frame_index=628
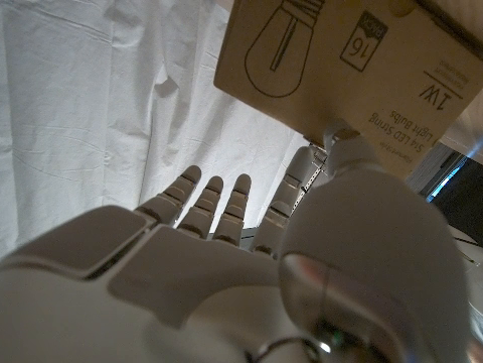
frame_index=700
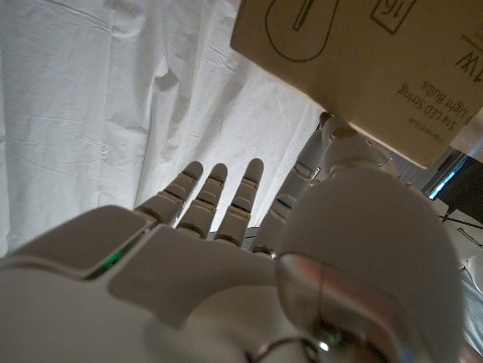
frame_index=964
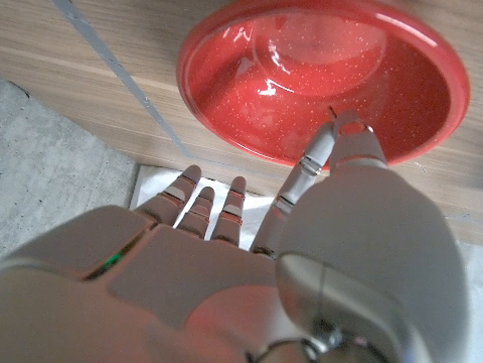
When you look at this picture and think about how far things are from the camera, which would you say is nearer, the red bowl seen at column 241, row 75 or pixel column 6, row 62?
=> The red bowl seen at column 241, row 75.
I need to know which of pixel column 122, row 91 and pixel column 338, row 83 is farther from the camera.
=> Pixel column 122, row 91.
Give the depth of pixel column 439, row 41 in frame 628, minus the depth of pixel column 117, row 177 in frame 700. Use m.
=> -0.643 m.
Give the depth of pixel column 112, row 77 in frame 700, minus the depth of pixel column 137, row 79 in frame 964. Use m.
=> 0.355 m.
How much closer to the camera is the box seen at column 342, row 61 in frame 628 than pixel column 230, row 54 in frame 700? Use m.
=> 0.612 m.
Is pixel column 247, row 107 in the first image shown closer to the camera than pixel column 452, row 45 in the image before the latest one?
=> No.
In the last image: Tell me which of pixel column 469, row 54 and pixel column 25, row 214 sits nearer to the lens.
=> Pixel column 469, row 54.
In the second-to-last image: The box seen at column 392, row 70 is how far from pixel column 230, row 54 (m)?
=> 0.706 m.
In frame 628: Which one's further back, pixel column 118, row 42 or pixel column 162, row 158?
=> Pixel column 162, row 158.
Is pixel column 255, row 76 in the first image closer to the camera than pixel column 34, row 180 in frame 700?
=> Yes.
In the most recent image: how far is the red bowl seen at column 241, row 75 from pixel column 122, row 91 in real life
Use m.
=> 0.191 m.
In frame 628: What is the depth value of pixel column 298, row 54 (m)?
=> 0.126 m.
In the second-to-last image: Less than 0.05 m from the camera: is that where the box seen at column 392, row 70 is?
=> No.
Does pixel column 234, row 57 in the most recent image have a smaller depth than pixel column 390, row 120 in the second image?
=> No.
